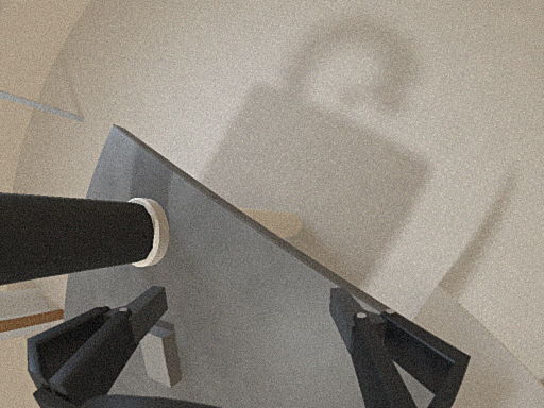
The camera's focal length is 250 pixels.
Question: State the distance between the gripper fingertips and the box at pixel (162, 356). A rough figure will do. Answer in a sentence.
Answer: The distance from the fingertips to the box is 8 inches.

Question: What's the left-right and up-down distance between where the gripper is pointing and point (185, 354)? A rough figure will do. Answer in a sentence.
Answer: To face point (185, 354) head-on, the hand should translate 4 inches to the left and 6 inches down.

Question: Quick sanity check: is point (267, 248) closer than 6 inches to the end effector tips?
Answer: Yes.

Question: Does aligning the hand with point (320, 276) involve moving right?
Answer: Yes.

